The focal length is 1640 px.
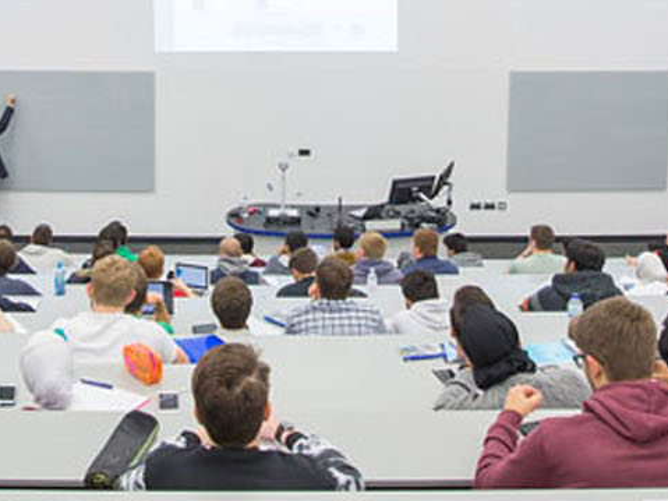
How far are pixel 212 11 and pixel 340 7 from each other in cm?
96

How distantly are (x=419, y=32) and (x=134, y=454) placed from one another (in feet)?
29.2

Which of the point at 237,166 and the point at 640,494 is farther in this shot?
the point at 237,166

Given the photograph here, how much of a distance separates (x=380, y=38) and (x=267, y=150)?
1.20 metres

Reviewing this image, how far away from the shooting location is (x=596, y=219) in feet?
42.3

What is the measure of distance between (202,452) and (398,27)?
9.06 meters

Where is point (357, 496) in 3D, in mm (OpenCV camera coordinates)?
(46, 497, 3333)

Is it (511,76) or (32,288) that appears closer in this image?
(32,288)

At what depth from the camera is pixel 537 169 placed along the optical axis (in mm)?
12700

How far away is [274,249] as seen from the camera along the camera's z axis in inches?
476

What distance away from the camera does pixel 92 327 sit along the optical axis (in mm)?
5570

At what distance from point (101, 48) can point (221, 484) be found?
9116 mm

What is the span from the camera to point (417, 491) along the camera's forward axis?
3.59m

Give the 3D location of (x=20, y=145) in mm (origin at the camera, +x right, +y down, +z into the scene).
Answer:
(-2409, -801, 12478)

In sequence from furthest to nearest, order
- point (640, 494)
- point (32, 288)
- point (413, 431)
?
point (32, 288), point (413, 431), point (640, 494)

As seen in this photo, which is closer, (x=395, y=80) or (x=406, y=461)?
(x=406, y=461)

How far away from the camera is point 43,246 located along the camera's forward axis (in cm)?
986

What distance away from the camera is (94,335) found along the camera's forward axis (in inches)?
218

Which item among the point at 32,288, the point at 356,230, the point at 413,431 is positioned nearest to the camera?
the point at 413,431

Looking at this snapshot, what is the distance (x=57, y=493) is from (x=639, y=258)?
18.7 feet

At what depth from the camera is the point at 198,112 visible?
12.4m

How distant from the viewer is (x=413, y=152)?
12.6 m

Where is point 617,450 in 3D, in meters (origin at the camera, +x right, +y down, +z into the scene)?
(0.61, 0.43, 3.61)
